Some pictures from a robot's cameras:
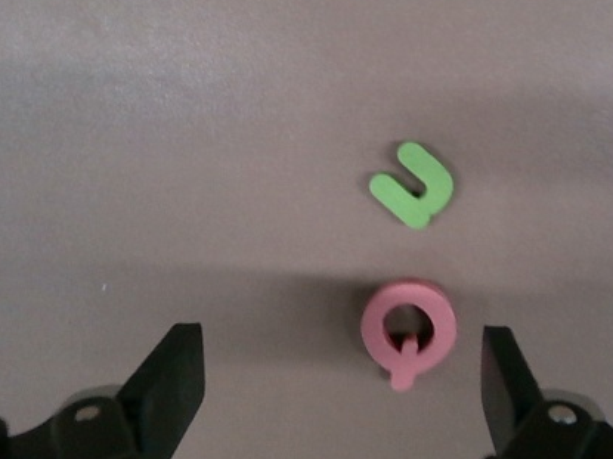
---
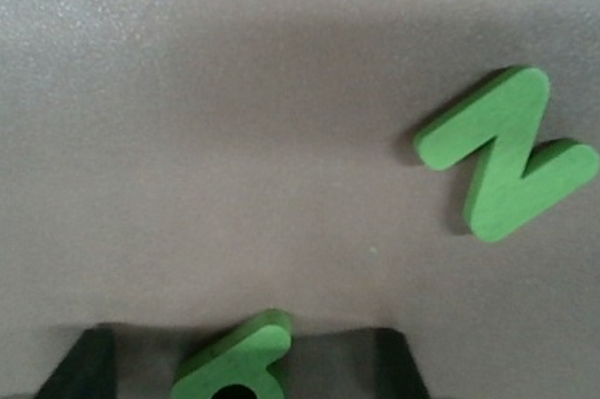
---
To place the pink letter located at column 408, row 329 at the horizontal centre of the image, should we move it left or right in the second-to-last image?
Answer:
left
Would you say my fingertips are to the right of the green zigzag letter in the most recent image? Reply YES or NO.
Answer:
NO
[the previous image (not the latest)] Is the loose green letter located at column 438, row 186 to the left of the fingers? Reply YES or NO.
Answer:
NO
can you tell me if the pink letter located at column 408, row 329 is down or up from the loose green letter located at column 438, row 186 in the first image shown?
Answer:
down
